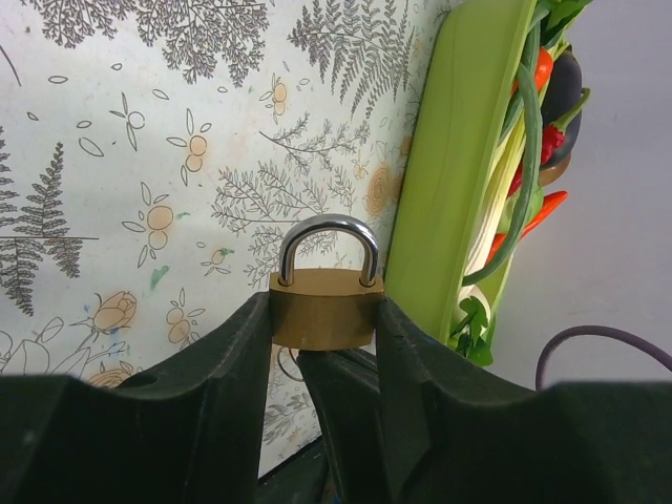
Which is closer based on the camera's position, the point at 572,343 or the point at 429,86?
the point at 429,86

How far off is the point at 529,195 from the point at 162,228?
0.829 ft

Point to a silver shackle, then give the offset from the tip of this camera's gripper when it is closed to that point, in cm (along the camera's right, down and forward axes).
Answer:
[330, 223], offset (0.2, -2.7, -3.0)

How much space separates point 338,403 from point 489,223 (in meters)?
0.299

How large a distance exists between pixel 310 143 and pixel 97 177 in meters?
0.133

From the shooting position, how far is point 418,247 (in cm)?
37.3

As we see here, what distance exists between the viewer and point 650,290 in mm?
587

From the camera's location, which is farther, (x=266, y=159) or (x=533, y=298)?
(x=533, y=298)

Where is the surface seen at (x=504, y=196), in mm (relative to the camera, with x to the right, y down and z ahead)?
(177, -59, 411)

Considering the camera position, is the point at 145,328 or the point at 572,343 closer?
the point at 145,328

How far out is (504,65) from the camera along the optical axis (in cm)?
31.1

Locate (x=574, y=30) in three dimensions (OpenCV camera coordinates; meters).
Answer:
(0.381, -0.347, 0.627)

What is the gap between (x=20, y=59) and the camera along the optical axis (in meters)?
0.123

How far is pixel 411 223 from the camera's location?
0.378 meters

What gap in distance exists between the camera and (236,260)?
227 millimetres

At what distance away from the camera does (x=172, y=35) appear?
0.528 ft

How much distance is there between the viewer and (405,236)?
0.383 metres

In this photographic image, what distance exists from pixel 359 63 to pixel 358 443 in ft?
0.762
